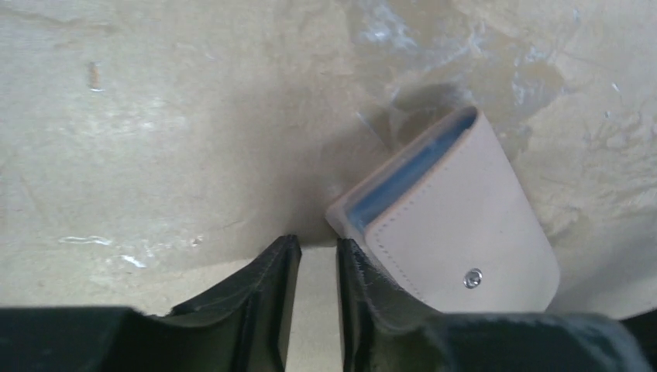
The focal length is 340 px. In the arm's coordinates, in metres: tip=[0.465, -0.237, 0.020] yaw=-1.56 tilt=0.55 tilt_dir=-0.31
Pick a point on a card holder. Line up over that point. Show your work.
Card holder: pixel (436, 216)
Spot straight below the gripper: (314, 236)
Error right in the image ≈ 0.043 m
Error up in the image ≈ 0.021 m
Image right, in the arm's axes = (cos(yaw), sin(yaw)) = (cos(-1.56), sin(-1.56)) = (0.011, -1.000)
Image up, in the arm's axes = (-sin(yaw), cos(yaw)) = (1.000, 0.011)
Move = error right * image right + error up * image up = 0.043 * (0.011, -1.000) + 0.021 * (1.000, 0.011) = (0.021, -0.043) m
Goal = tip + move = (0.465, -0.237) + (0.021, -0.043) = (0.486, -0.280) m
Distance to move = sqrt(0.021^2 + (-0.043)^2) = 0.048 m
Lined up before moving (within 0.02 m)? 0.048 >= 0.02, so no
